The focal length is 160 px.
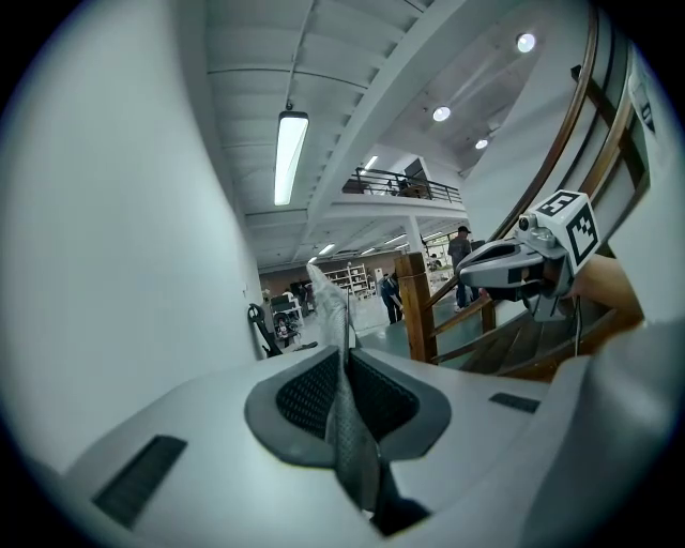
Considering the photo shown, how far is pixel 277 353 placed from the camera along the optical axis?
143.0 centimetres

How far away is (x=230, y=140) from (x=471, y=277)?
1.801 metres

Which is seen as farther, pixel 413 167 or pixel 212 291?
pixel 413 167

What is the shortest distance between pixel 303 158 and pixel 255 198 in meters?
0.978

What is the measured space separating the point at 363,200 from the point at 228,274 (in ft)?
9.355

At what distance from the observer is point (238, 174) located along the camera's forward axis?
1.463 metres

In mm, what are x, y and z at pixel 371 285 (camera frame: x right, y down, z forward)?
(1071, 538, 5787)

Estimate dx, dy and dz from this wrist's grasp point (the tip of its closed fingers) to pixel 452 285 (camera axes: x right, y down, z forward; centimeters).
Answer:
(63.2, 3.3, 72.5)

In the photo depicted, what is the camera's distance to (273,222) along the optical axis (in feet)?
8.642

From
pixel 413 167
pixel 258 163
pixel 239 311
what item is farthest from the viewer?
pixel 413 167

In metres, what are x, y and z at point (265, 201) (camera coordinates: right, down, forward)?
(-1.165, -1.050, 2.220)

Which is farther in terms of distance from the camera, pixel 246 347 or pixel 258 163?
pixel 258 163

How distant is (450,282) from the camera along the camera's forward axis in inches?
33.17

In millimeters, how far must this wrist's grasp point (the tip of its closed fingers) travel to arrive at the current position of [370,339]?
3081

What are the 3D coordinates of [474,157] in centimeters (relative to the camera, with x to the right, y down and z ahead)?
(546.5, -466.9, 472.3)

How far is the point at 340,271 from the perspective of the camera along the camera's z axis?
5930 mm

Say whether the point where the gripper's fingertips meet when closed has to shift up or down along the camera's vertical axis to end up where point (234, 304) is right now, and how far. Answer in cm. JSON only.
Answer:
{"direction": "down", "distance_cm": 21.7}

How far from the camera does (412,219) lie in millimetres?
3763

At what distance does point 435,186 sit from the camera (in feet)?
15.696

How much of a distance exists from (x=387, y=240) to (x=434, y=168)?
3431 mm

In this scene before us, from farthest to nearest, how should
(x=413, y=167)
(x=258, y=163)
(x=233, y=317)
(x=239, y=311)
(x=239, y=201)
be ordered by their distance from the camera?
(x=413, y=167) → (x=239, y=201) → (x=258, y=163) → (x=239, y=311) → (x=233, y=317)

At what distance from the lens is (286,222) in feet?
8.942

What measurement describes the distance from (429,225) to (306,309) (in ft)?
16.715

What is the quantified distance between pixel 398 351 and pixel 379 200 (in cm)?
297.9

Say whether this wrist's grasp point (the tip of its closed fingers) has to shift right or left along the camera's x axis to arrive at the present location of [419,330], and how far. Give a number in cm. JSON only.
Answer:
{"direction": "right", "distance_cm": 53.4}

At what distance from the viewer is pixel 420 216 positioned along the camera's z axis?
155.84 inches

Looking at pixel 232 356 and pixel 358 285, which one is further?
pixel 358 285
